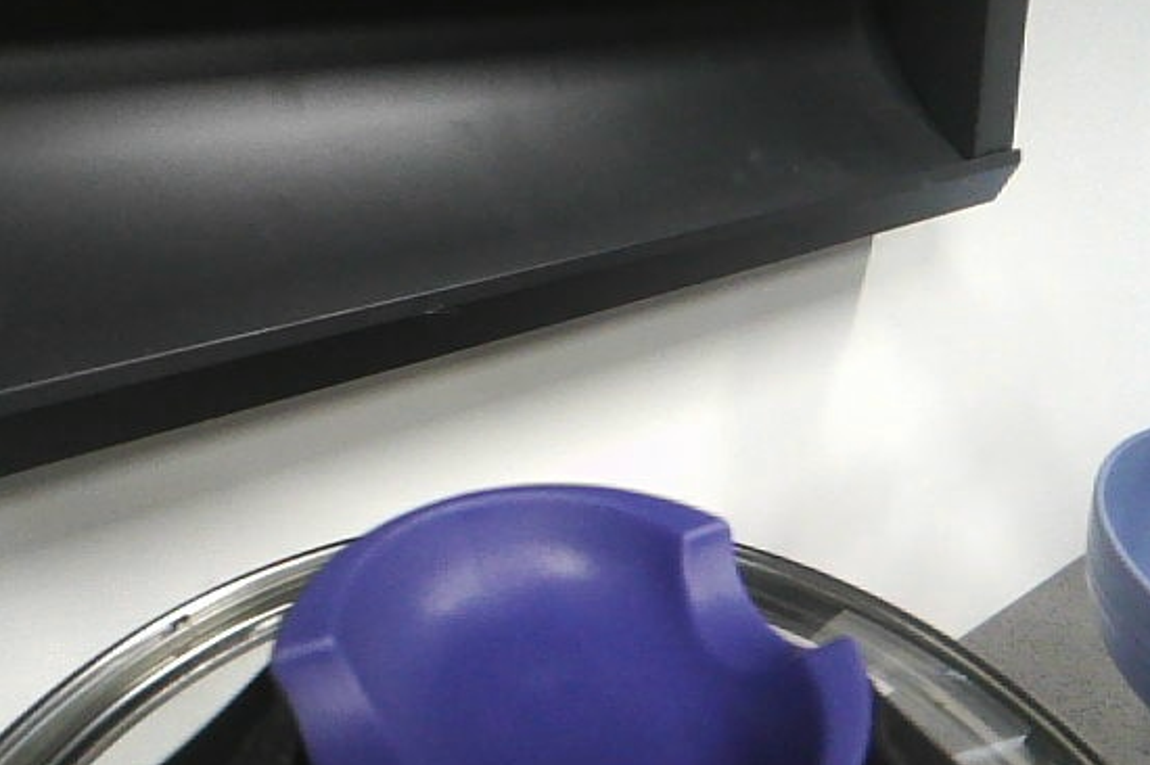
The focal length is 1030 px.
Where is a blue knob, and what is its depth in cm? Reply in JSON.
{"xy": [580, 705], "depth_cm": 11.4}
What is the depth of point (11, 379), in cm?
24.3
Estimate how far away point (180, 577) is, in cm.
34.3
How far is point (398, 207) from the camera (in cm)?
31.5
